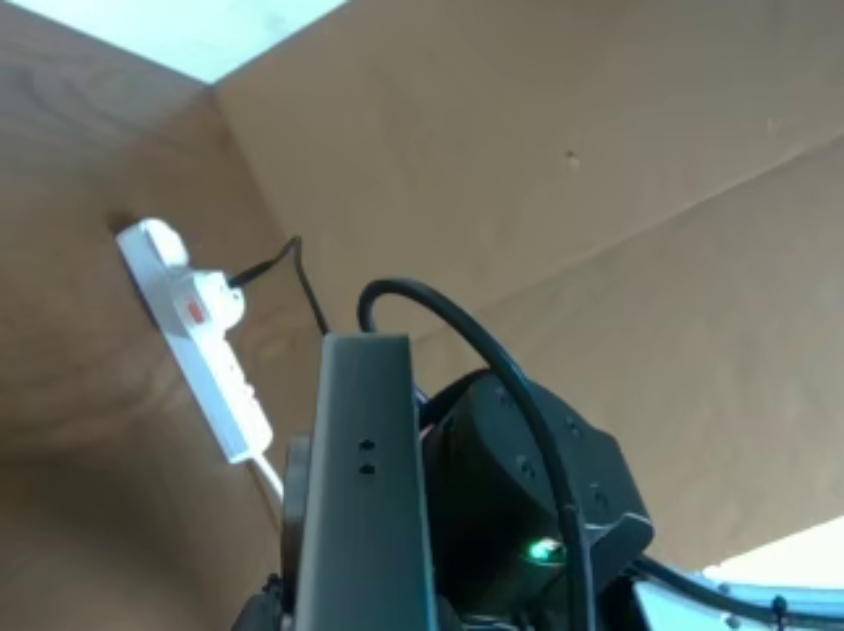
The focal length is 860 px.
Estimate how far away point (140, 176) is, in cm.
79.5
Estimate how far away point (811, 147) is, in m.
0.930
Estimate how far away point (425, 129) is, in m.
1.041
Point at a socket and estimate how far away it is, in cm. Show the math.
Pixel: (197, 339)
Edges: (151, 217), (269, 442)
Span in pixels = sqrt((269 - 151)^2 + (442 - 217)^2) = 254 px
Real span ≈ 21.2 cm
Depth = focal length * real span / span in pixels = 860 * 21.2 / 254 = 71.8 cm
